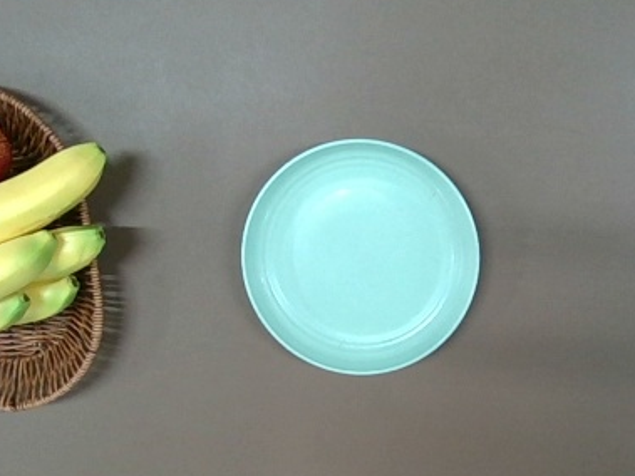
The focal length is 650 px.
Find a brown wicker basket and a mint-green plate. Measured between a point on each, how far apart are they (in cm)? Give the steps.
Brown wicker basket: pixel (22, 366), depth ≈ 58.8 cm
Mint-green plate: pixel (362, 240), depth ≈ 56.1 cm
Gap in the image plane ≈ 33.0 cm
Depth gap = 58.8 - 56.1 = 2.7 cm
Distance = √(gap in the image plane² + depth gap²) = √(33.0² + 2.7²) = 33.1 cm
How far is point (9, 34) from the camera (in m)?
0.52
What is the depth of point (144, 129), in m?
0.54
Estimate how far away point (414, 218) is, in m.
0.56
